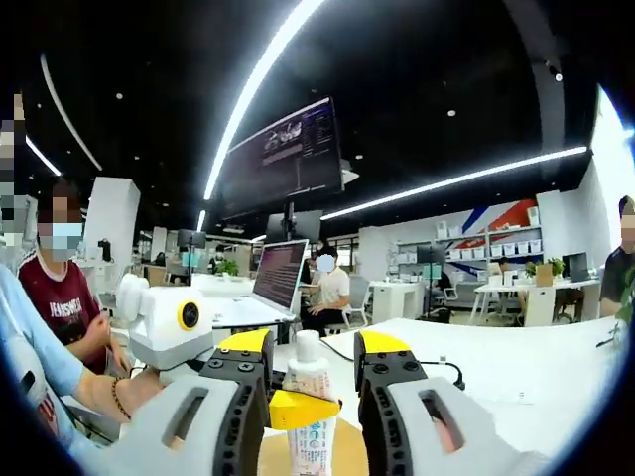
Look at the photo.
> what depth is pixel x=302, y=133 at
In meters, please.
0.646 meters
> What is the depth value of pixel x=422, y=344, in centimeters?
59.7 centimeters
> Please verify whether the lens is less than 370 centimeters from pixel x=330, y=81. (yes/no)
Yes
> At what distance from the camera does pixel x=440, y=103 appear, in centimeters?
175.9 centimeters
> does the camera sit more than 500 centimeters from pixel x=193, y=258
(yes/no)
No
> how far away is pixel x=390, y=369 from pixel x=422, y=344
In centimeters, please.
71.5 centimeters
